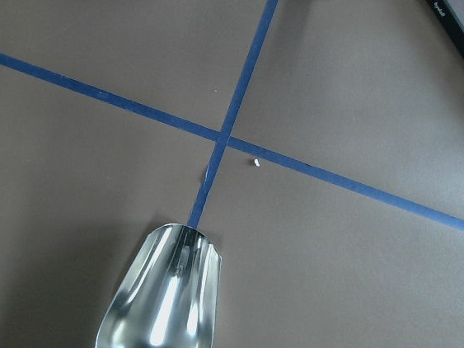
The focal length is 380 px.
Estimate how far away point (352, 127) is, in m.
0.372
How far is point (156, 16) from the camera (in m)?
0.360
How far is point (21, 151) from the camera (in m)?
0.348
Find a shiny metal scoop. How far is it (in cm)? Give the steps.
Pixel: (162, 307)
Opposite edges: (121, 284), (216, 293)
Size in pixels = sqrt((216 - 121)**2 + (293 - 284)**2) = 95 px
True size ~ 8.6 cm
Depth = focal length * true size / size in pixels = 380 * 8.6 / 95 = 34.4 cm
